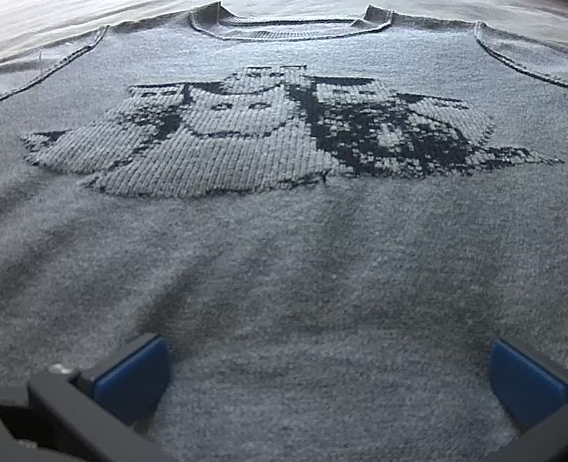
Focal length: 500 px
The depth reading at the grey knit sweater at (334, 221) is 18.5 centimeters.
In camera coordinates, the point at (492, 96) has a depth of 29.9 centimeters.
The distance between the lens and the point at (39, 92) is 32.5 centimeters.
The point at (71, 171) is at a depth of 22.9 centimeters.
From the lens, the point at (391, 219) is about 18.5 centimeters away.
